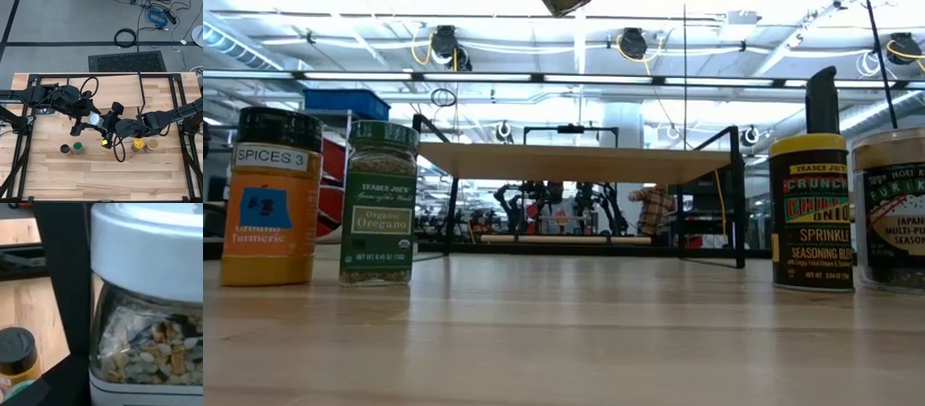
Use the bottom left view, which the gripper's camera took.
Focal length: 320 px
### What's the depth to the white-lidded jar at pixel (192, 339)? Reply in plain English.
Along the camera's viewing axis, the white-lidded jar at pixel (192, 339) is 62 millimeters out.

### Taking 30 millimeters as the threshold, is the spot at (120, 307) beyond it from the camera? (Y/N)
Y.

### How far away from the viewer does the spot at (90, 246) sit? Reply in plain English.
The estimated depth of the spot at (90, 246) from the camera is 73 millimeters.

